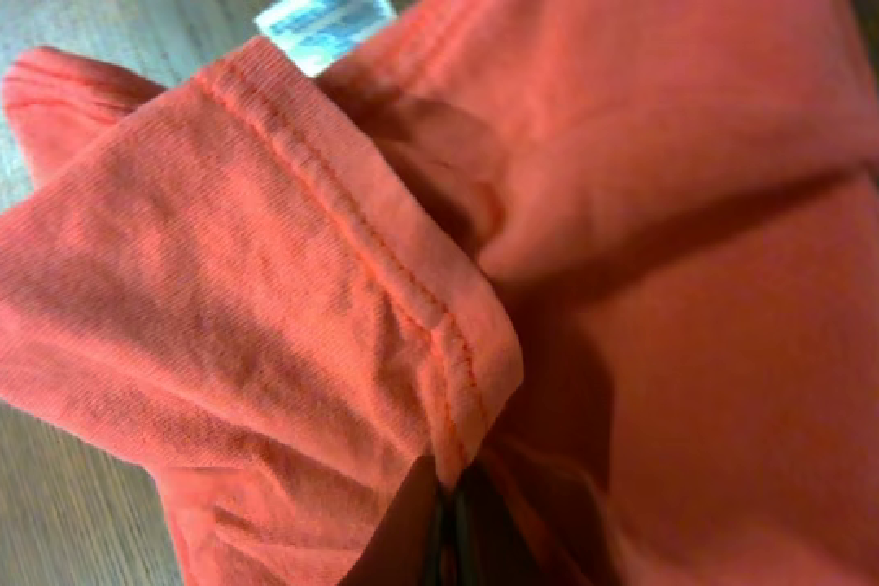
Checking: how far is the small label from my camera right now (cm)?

~12.1 cm

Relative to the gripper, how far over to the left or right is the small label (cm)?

3.0 cm left

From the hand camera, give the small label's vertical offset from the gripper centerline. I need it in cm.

7.6 cm up

